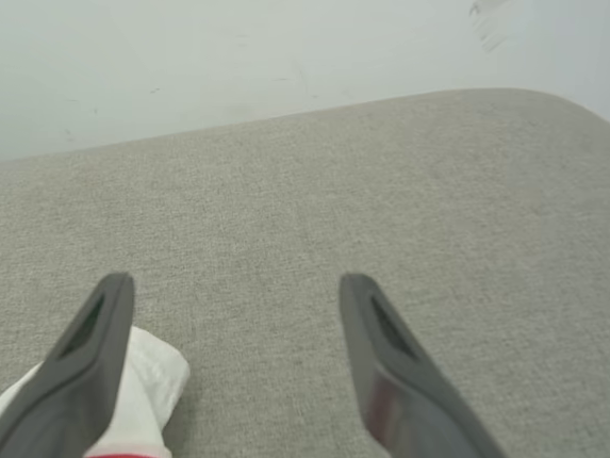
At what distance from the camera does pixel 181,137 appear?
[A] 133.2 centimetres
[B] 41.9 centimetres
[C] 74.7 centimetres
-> B
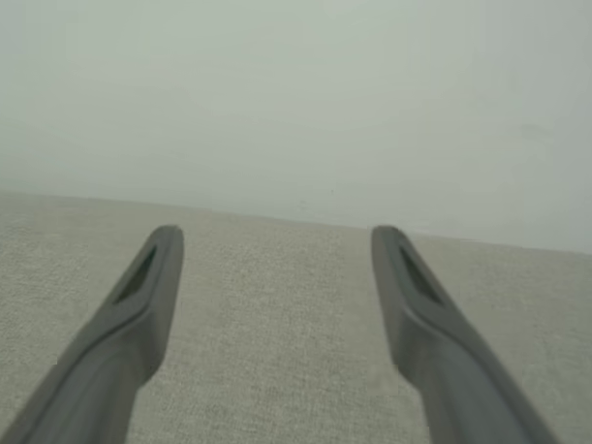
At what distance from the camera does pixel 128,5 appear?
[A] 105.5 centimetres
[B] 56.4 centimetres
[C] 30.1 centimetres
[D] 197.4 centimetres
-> B
